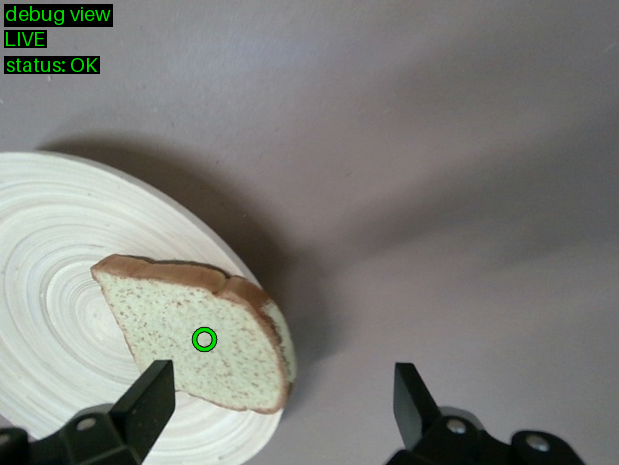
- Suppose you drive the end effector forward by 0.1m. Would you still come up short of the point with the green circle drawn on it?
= no
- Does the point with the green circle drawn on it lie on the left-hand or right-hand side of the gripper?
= left
